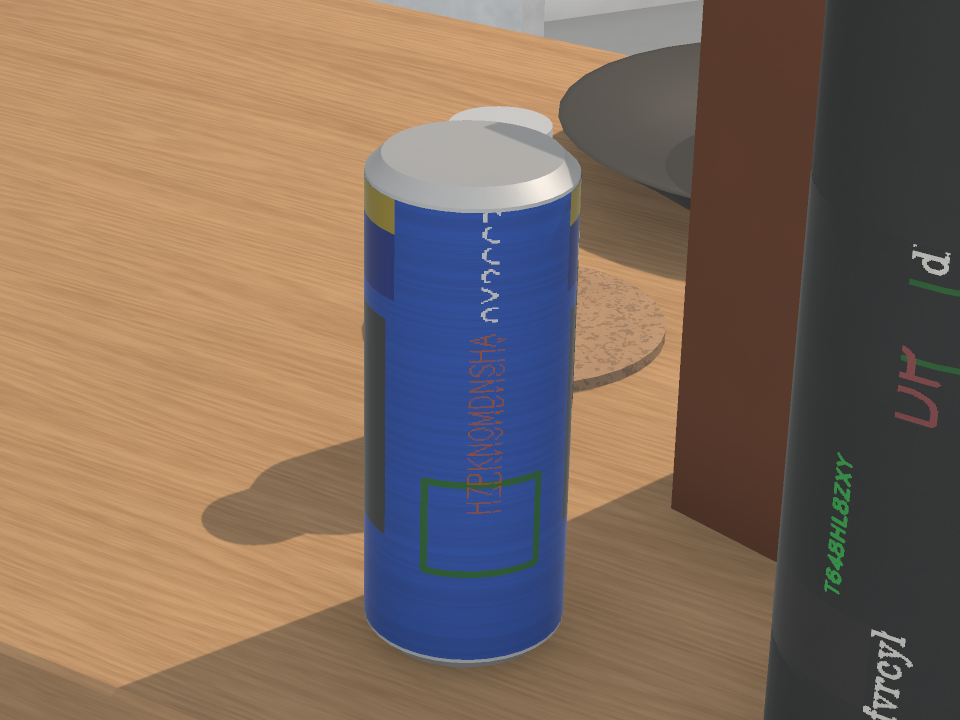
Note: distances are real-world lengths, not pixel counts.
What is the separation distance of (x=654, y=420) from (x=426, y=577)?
16.2 centimetres

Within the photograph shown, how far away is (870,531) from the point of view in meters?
0.516

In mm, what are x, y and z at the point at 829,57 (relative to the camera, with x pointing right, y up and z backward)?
(73, 63, -498)

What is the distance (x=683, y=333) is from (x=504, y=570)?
0.104 metres

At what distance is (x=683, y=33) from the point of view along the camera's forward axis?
353.9 cm

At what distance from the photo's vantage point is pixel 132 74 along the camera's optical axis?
1030 millimetres

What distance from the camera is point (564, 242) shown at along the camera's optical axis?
1.899 feet

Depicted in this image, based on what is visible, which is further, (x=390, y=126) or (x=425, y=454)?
(x=390, y=126)

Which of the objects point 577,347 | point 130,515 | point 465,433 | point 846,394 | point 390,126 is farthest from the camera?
point 390,126

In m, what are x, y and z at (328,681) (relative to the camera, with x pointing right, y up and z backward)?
(-0.039, -0.082, -0.615)

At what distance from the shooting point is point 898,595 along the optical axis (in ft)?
1.698

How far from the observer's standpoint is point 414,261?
0.572 meters

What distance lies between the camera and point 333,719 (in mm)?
600

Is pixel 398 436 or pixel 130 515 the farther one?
pixel 130 515

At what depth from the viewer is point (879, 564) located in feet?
1.698

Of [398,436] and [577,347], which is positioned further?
[577,347]

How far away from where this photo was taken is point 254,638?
63.3 centimetres

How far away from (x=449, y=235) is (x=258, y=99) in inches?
17.93

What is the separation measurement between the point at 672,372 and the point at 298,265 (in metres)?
0.150

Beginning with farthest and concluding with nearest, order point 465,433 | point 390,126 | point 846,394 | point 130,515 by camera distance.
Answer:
1. point 390,126
2. point 130,515
3. point 465,433
4. point 846,394

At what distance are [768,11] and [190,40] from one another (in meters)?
0.502

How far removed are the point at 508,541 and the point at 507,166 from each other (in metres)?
0.096

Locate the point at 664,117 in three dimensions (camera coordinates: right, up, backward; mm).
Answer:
(75, 98, -969)
